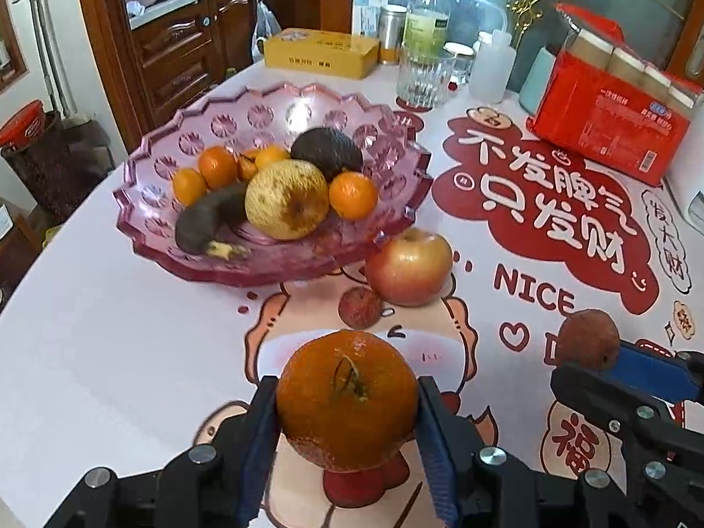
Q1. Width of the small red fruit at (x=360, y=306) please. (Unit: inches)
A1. 1.3 inches wide.

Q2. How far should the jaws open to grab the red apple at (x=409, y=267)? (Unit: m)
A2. Around 0.065 meters, I'd say.

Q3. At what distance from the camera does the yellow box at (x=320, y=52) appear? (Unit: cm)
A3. 48.8 centimeters or so.

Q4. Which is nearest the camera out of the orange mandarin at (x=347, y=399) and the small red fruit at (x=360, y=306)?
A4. The orange mandarin is closest.

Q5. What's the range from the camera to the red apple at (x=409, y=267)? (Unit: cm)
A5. The camera is 25.2 centimeters from the red apple at (x=409, y=267).

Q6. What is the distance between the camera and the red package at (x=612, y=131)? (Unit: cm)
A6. Estimated at 39.4 centimeters.

